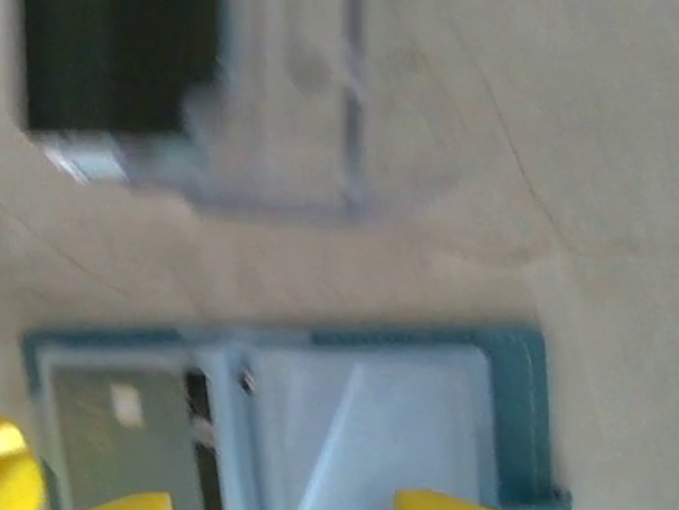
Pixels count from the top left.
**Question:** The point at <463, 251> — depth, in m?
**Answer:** Around 0.177m

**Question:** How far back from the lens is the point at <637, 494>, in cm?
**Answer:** Around 17.4cm

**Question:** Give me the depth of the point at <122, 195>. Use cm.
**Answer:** Around 20.3cm

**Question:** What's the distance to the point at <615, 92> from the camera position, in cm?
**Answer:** Around 16.2cm

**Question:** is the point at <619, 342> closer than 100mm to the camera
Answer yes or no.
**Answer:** No

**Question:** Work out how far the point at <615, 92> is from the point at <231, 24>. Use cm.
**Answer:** Around 9.6cm

